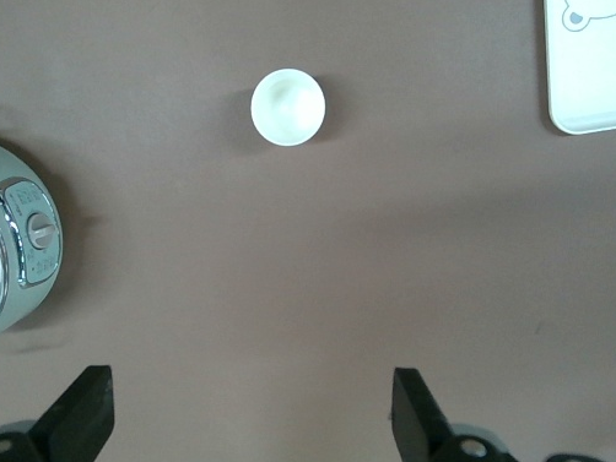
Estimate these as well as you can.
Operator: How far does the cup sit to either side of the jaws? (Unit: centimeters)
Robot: 1.5 cm to the right
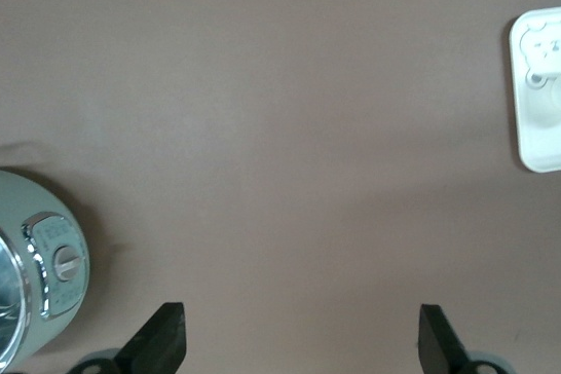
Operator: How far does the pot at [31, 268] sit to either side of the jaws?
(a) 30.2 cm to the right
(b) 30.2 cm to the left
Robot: b
